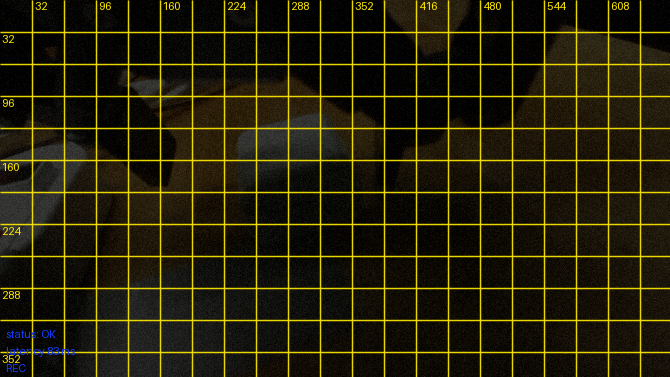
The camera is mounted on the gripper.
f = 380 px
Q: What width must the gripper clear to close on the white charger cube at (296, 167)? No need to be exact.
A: approximately 38 mm
